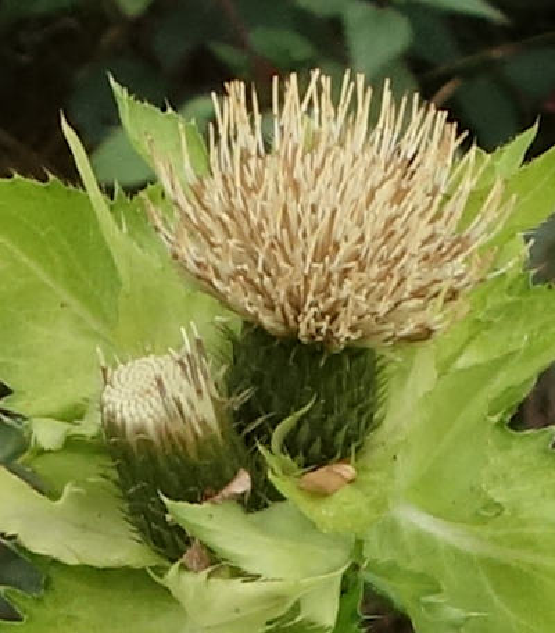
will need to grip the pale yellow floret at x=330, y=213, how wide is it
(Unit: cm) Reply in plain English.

Approximately 3.3 centimetres.

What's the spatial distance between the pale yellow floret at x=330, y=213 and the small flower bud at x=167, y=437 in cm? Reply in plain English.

The distance is about 2.8 centimetres.

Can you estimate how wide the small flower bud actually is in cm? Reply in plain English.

1.3 centimetres wide.

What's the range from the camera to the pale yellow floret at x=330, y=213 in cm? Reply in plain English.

I'd estimate 23.8 centimetres.

